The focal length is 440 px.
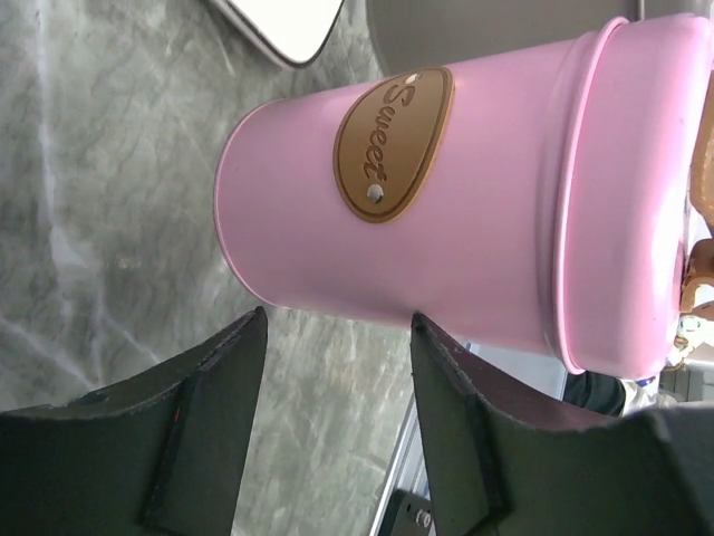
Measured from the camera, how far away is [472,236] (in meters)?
0.119

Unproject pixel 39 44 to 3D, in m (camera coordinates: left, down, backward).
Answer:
(0.097, -0.070, -0.133)

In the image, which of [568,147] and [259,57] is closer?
[568,147]

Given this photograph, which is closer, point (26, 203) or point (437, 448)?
point (437, 448)

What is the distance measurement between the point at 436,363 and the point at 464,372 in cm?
1.2

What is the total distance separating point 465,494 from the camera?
7.7 centimetres

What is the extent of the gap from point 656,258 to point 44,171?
174mm

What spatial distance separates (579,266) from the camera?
0.352 feet

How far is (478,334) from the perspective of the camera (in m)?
0.139

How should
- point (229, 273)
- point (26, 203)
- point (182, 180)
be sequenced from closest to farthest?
point (26, 203) → point (182, 180) → point (229, 273)

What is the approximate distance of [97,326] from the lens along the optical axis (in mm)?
153

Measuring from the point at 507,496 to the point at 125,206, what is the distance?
15.3 centimetres

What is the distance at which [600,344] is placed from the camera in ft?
0.377

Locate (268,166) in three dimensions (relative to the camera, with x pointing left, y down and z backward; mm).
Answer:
(33, -40, -167)

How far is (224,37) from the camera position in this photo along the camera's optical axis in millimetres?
183

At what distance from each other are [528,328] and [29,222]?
15.4 centimetres

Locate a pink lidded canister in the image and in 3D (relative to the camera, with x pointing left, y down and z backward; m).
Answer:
(446,189), at (-0.025, -0.023, -0.121)

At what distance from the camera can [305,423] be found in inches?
9.67
